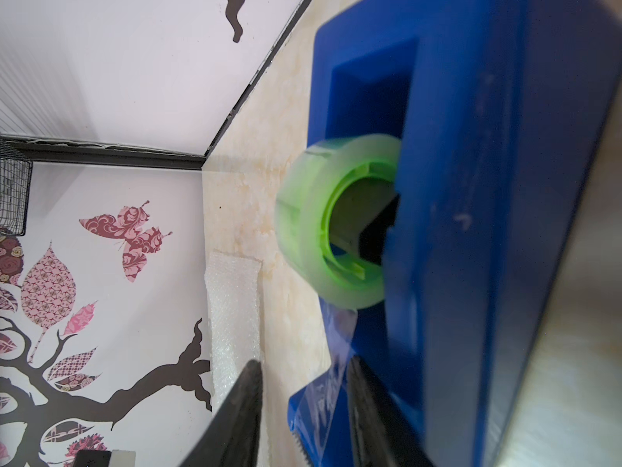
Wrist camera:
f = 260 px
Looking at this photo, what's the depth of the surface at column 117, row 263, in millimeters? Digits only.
623

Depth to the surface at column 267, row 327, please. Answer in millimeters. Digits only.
310

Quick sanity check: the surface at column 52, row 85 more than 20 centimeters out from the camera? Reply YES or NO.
YES.

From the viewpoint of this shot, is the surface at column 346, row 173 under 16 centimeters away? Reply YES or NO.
YES.

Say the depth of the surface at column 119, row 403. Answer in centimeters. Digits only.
62.4

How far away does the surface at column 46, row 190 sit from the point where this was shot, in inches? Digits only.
22.0

